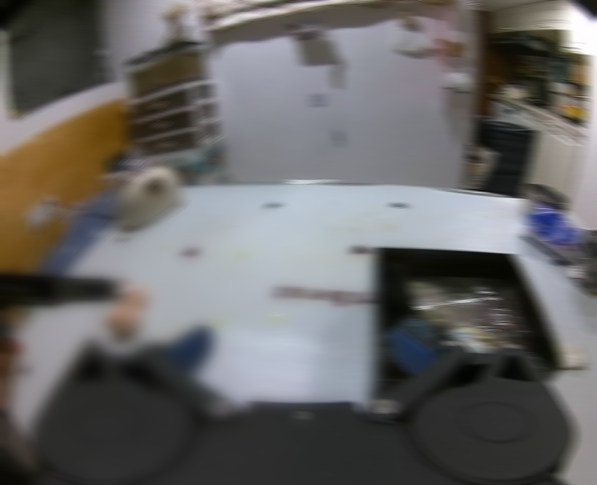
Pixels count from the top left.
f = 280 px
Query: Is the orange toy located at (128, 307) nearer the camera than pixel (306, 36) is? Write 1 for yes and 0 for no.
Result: 1
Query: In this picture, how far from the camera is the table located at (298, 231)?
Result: About 19.3 inches.
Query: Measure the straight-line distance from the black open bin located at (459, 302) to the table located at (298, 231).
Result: About 11.6 inches.
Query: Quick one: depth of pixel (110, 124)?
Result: About 41.0 inches.
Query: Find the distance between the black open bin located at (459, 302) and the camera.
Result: About 11.4 inches.
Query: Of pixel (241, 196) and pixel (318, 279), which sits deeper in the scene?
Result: Pixel (241, 196).
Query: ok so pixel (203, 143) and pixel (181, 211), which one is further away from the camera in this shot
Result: Pixel (203, 143).
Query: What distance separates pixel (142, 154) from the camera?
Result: About 41.3 inches.
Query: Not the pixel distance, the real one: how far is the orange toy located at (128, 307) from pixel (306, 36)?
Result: About 43.3 inches.
